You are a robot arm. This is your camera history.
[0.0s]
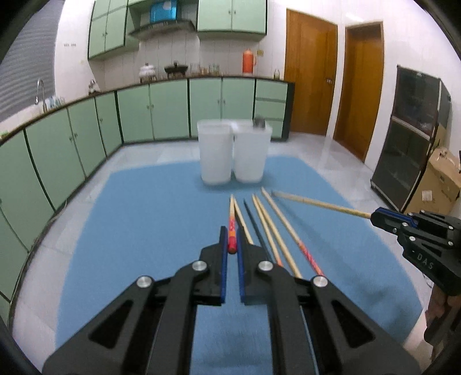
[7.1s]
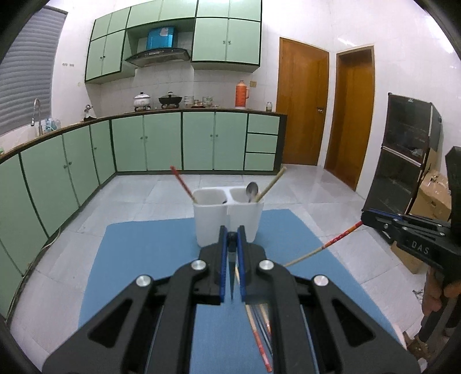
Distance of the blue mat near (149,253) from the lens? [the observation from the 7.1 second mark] I'd say 1.2 feet.
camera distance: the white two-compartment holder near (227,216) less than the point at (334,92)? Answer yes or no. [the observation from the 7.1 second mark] yes
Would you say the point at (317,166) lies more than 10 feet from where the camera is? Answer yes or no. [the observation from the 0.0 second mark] no
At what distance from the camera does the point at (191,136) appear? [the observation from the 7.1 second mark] 6.3 feet, roughly.
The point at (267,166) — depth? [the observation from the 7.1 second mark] Roughly 7.1 feet from the viewpoint.
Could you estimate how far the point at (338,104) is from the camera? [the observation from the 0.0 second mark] Approximately 7.2 feet.
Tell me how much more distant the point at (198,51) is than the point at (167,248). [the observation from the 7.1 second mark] by 3.8 feet
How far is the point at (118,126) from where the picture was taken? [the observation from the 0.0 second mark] Maybe 5.9 feet.
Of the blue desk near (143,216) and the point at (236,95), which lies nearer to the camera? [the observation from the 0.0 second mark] The blue desk near (143,216) is closer to the camera.
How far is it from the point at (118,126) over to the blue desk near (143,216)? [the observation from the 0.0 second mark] Around 7.1 feet.
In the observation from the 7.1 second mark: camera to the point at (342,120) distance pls I'd say 7.7 feet.
